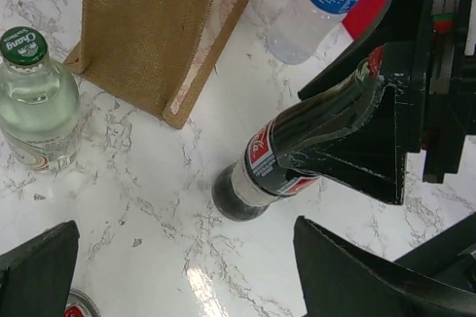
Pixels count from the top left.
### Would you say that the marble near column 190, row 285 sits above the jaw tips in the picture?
No.

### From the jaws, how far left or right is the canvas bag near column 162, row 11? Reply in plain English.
Looks like 1.9 centimeters to the left.

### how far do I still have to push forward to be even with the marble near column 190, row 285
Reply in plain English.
Approximately 8.1 centimeters.

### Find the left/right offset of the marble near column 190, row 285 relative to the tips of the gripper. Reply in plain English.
Looks like 0.3 centimeters to the right.

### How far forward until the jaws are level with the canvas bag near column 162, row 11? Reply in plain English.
Something like 22.1 centimeters.

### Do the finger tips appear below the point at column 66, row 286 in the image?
No.

